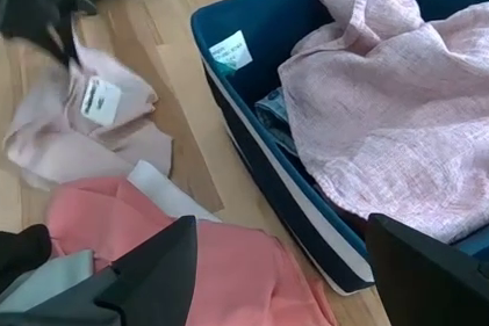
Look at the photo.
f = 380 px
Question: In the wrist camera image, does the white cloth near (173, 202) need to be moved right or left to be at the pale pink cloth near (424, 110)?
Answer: right

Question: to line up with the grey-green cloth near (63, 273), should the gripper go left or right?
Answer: left

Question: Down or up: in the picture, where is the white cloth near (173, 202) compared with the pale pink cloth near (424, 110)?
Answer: down

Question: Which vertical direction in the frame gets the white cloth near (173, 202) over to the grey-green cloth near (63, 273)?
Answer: down

